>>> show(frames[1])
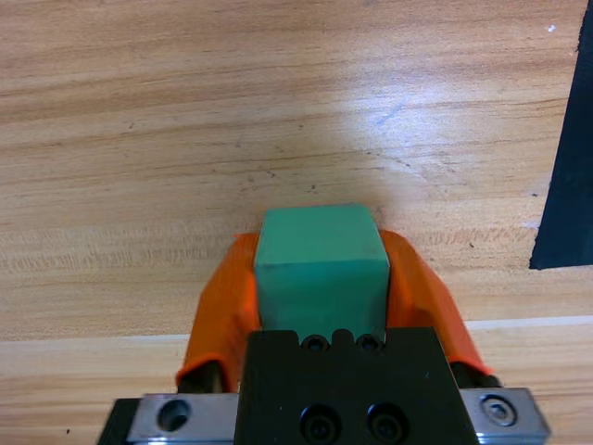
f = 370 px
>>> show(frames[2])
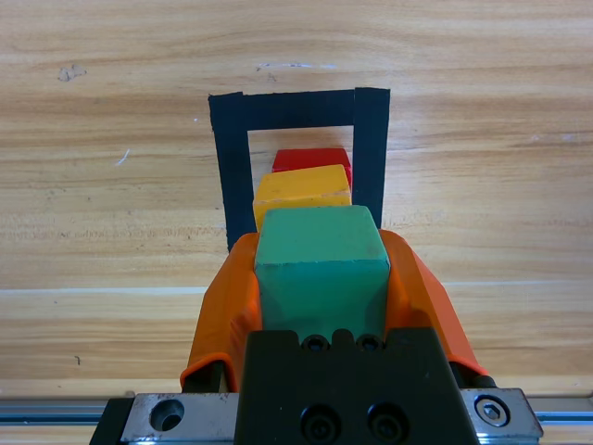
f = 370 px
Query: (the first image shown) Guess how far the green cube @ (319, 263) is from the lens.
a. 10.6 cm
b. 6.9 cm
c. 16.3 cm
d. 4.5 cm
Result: a
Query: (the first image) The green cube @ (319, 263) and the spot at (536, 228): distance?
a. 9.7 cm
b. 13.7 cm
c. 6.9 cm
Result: a
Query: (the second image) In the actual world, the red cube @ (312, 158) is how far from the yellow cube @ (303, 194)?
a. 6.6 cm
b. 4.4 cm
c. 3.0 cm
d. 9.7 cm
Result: a
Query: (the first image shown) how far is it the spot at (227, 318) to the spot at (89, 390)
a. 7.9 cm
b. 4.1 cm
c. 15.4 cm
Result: c
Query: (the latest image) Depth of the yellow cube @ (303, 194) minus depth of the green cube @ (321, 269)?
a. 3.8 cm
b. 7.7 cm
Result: a
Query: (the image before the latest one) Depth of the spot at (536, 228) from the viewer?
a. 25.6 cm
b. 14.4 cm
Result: b
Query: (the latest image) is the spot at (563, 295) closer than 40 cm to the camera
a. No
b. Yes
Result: b
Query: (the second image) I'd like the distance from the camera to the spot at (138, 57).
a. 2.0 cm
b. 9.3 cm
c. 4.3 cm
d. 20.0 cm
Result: d
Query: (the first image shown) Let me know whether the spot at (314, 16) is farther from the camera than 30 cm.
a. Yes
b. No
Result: b
